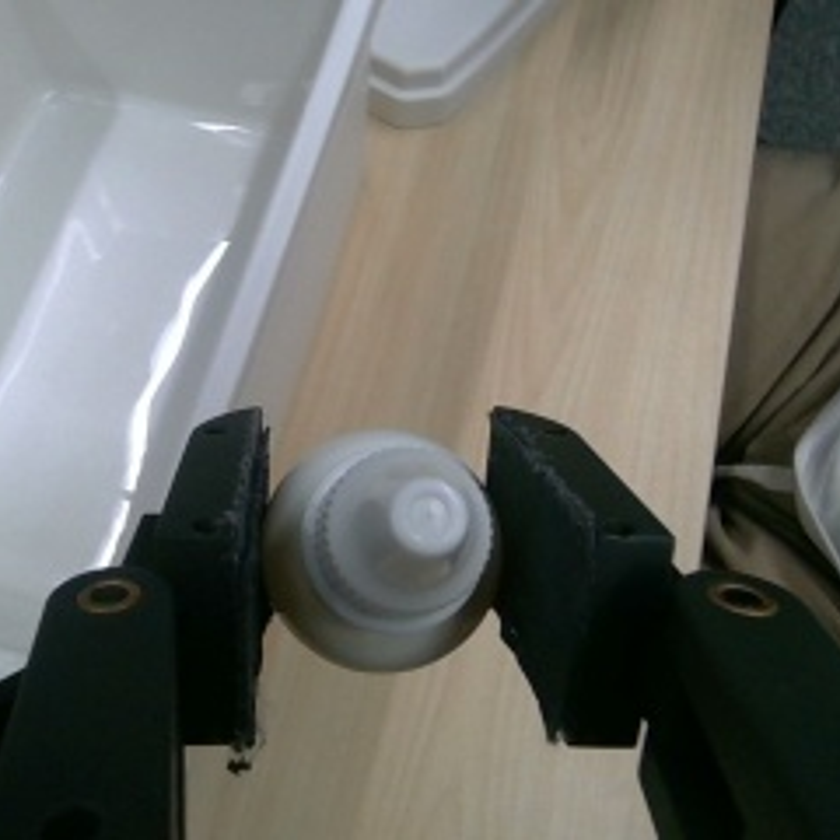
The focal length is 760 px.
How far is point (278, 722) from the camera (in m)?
0.264
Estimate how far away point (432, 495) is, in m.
0.084
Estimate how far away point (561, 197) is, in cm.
31.8
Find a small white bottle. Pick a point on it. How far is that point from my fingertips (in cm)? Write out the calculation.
Where the fingertips would meet: pixel (376, 470), depth ~ 11.4 cm
Small white bottle: pixel (383, 554), depth ~ 8.4 cm
Forward = object depth - fingertip depth = 8.4 - 11.4 = -3.0 cm
Right of the fingertips ~ -0.2 cm
Down from the fingertips ~ 0.7 cm
Distance = sqrt(forward**2 + right**2 + down**2) = sqrt((-3.0)**2 + (-0.2)**2 + 0.7**2) = 3.1 cm
